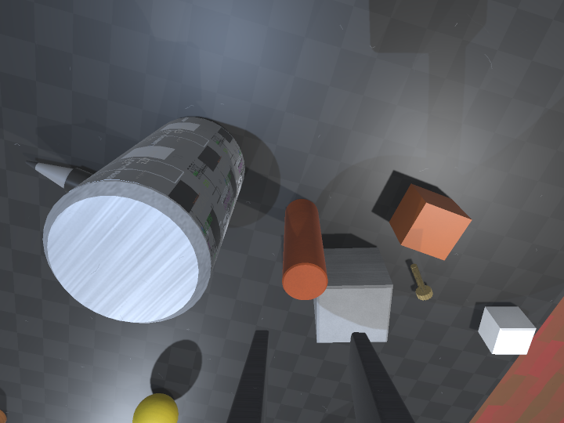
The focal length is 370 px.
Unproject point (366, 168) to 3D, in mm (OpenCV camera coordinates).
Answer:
(58, -29, 251)

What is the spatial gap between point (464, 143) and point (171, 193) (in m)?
0.195

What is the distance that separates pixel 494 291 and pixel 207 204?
250 millimetres

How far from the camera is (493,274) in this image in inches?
11.20

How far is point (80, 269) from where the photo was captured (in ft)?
0.472

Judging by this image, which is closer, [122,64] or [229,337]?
[122,64]

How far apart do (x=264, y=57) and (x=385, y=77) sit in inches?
2.95

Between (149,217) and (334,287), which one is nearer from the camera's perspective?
(149,217)

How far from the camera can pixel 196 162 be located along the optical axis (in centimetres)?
17.2

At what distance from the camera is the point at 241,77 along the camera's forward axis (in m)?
0.227

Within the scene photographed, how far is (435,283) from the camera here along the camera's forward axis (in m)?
0.290

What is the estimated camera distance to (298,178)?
0.255 meters

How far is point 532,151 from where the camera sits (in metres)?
0.242

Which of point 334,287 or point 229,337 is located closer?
point 334,287

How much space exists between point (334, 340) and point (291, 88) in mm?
170

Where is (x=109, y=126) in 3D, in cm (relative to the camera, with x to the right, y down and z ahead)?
(-11.4, -5.6, 24.3)

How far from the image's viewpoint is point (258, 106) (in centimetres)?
23.5
